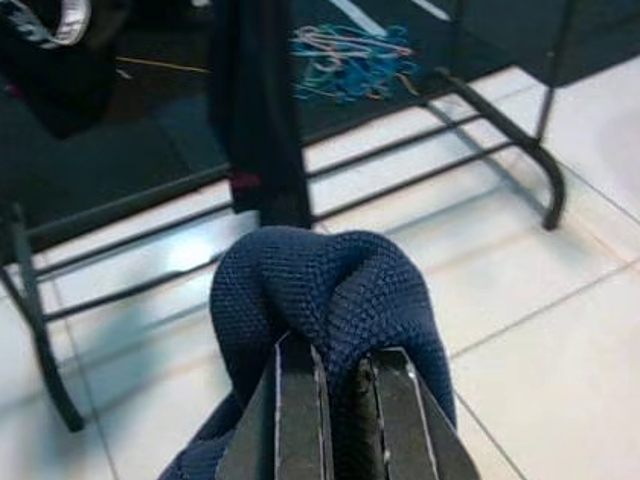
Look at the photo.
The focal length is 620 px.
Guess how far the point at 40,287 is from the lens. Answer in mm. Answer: About 1187 mm
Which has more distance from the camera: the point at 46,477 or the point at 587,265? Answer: The point at 587,265
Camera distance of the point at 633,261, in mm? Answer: About 1198 mm
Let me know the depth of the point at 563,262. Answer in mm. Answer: About 1201 mm
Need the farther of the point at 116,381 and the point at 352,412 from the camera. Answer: The point at 116,381
